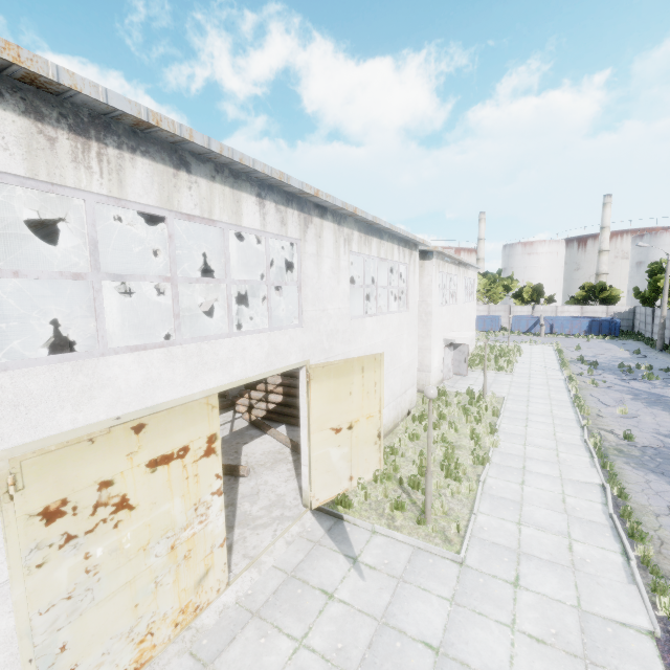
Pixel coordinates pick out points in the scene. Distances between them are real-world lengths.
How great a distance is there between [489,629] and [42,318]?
2123cm

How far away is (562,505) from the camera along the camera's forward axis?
29.5 feet

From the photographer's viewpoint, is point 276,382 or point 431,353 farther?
point 431,353

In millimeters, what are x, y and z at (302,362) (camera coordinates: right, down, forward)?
(-804, 676, 8164)

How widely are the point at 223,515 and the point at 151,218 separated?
1153 cm

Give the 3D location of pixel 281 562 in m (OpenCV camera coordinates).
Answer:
(-1.16, 4.88, 7.18)

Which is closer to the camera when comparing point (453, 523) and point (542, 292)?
point (453, 523)

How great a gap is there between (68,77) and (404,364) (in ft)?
44.1

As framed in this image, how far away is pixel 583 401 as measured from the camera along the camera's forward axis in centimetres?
1672

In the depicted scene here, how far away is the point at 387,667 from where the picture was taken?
16.9ft

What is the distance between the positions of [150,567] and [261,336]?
4.16 metres

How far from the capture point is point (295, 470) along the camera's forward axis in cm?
1077

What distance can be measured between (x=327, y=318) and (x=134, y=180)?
5.45 metres

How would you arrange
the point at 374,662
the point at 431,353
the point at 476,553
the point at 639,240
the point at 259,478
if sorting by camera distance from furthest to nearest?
the point at 639,240 > the point at 431,353 > the point at 259,478 > the point at 476,553 > the point at 374,662

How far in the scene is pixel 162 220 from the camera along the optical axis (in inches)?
498

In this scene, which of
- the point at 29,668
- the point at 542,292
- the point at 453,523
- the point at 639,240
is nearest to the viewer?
the point at 29,668

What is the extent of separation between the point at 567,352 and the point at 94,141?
37.6 metres

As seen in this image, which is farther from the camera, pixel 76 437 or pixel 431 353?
pixel 431 353

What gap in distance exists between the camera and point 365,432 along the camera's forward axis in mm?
9805

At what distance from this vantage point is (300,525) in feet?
27.1

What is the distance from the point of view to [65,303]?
1747 centimetres

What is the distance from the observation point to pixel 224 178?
595 cm

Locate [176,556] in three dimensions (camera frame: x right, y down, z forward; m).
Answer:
(-2.58, 3.60, 5.44)
